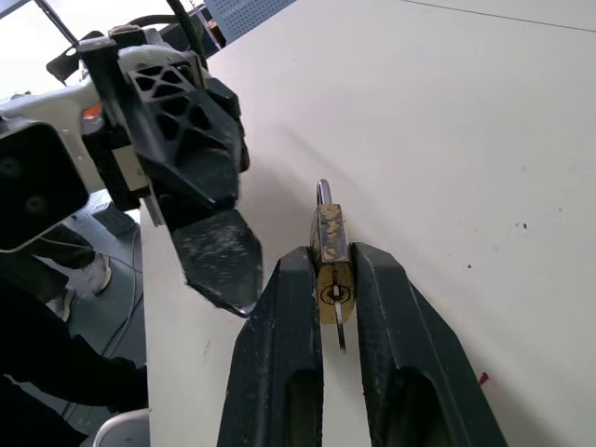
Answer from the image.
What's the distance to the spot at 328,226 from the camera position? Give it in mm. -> 102 millimetres or so.
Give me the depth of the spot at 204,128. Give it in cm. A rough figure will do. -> It's about 11 centimetres away.
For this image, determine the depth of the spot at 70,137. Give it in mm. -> 151 millimetres from the camera.
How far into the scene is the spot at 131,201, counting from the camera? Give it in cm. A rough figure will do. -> Approximately 16 centimetres.
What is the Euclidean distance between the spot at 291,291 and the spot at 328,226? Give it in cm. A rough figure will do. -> I get 3 centimetres.
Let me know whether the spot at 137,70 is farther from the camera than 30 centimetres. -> No.
